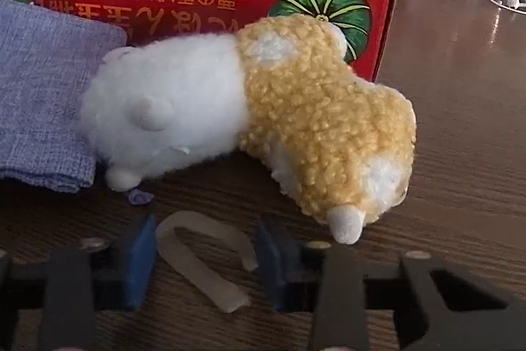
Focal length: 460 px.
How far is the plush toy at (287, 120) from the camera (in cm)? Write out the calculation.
Real size ≈ 12.6 cm
Endpoints: (95, 75), (413, 150)
Size in the image = √((413 − 95)² + (150 − 75)²) = 327 px
Depth = focal length × real size / size in the image = 460 × 12.6 / 327 = 17.7 cm
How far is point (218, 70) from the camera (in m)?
0.178
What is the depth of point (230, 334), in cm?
14.0
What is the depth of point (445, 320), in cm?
6.1
